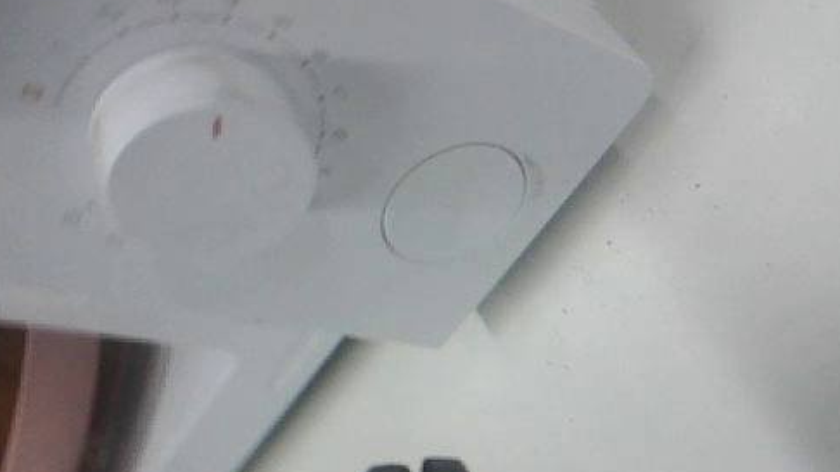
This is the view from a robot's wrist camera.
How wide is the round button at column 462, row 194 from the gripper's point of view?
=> 34 millimeters
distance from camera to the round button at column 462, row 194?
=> 189 millimeters
